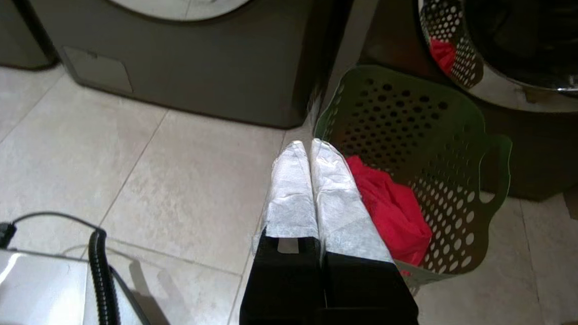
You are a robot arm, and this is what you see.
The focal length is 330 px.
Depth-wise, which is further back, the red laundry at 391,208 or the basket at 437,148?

basket

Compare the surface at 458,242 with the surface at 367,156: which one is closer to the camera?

surface at 458,242

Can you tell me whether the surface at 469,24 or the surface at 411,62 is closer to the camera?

surface at 469,24

